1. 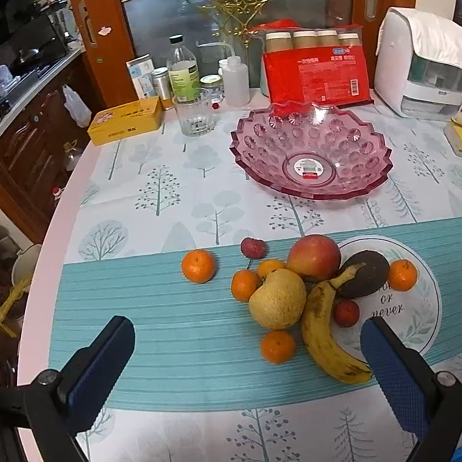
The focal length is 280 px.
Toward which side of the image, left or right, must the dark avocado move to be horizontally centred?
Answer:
Left
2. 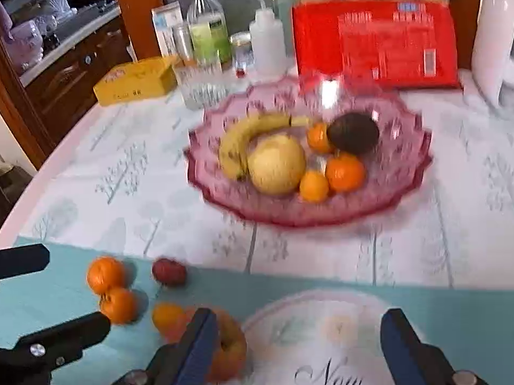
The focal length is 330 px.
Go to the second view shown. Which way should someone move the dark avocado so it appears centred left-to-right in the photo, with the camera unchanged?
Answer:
Left
